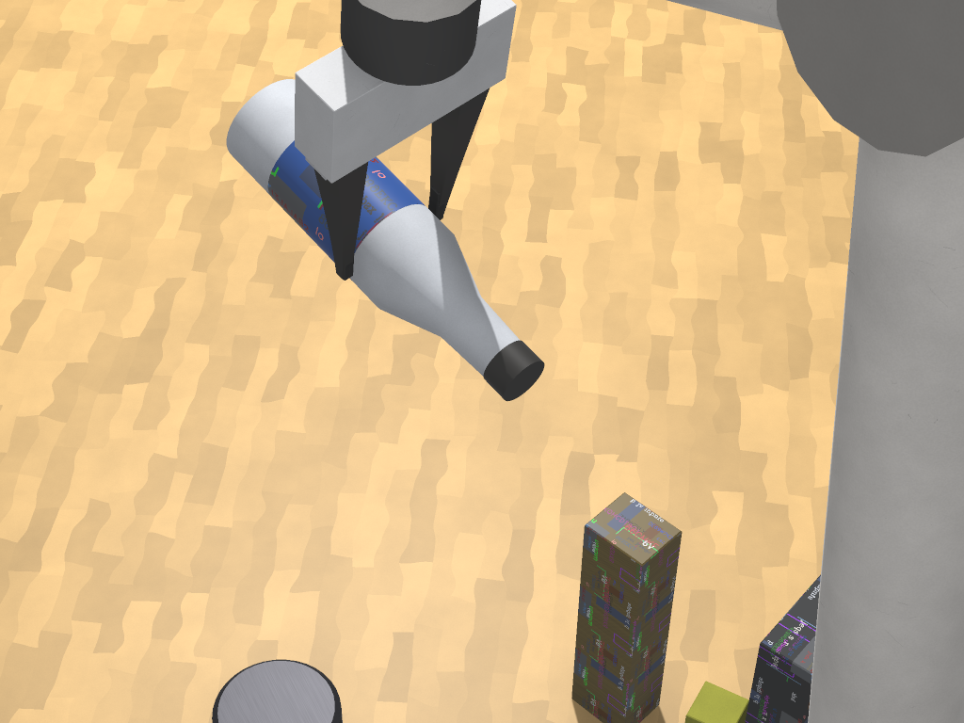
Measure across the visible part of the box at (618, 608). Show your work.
Real size ≈ 5.9 cm
Opposite edges: (579, 603), (670, 615)
Apparent size = √((670 - 579)² + (615 - 603)²) = 92 px
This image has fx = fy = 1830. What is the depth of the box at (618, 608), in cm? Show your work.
Depth = focal length · real size / apparent size = 1830 · 5.9 / 92 = 117.4 cm
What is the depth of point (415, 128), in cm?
93.7
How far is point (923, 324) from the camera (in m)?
0.659
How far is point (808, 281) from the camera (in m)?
1.563
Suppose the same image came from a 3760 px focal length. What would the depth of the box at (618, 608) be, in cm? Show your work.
Depth = focal length · real size / apparent size = 3760 · 5.9 / 92 = 241.1 cm
